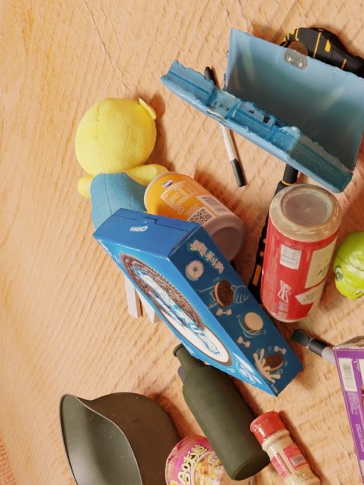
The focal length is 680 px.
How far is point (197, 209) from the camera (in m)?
0.84
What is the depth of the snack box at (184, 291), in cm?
82.7
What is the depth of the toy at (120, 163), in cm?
98.6
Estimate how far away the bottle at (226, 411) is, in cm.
94.9
